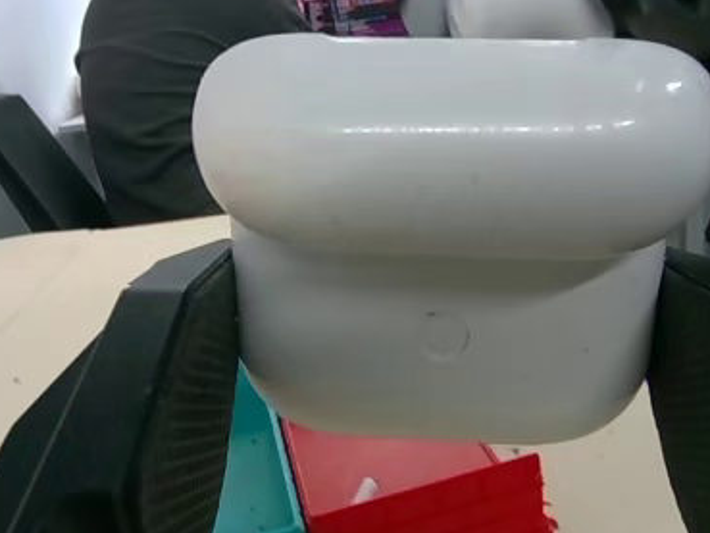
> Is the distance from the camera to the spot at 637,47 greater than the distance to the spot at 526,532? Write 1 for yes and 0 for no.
0
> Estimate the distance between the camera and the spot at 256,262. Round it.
about 9 cm
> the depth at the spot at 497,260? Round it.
about 8 cm
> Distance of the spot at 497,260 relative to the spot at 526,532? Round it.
about 24 cm
